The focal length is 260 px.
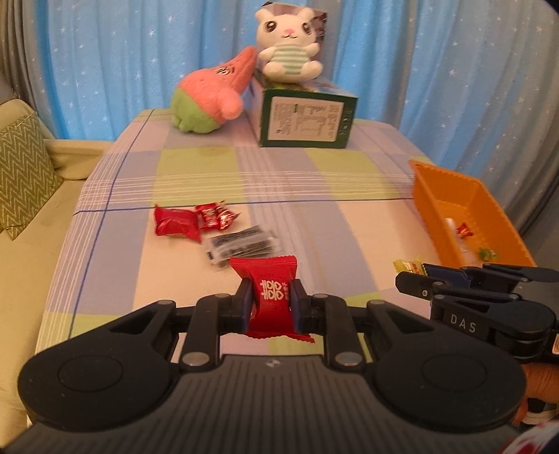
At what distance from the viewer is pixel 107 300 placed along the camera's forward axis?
0.246m

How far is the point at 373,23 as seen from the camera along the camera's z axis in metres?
0.626

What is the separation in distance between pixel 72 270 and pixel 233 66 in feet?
1.734

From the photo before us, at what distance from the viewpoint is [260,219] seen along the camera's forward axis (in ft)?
1.230

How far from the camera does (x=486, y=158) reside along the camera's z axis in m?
0.847

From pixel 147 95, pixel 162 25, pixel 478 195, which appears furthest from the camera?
pixel 147 95

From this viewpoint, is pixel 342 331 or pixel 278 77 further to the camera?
pixel 278 77

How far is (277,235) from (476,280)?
0.828 ft

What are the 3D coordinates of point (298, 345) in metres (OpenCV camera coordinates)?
(0.026, 0.127, 0.243)

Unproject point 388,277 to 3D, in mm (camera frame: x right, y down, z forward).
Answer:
(156, 76, 323)

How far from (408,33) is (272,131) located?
22.18 inches

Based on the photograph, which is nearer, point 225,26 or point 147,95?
point 225,26

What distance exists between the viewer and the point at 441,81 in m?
0.691

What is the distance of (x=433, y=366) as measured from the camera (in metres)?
0.050

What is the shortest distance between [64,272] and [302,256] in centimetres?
32.1

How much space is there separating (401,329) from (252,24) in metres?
0.874

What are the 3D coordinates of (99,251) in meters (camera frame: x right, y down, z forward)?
(-0.231, 0.042, 0.291)

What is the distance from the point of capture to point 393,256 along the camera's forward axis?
0.351 m

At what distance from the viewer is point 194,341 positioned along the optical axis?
2.65 inches

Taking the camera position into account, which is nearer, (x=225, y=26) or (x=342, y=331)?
(x=342, y=331)

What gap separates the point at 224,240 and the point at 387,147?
1.727 feet

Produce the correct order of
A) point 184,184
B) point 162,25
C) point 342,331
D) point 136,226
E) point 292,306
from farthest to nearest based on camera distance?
point 162,25
point 184,184
point 136,226
point 292,306
point 342,331

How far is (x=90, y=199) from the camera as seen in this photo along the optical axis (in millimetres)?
355
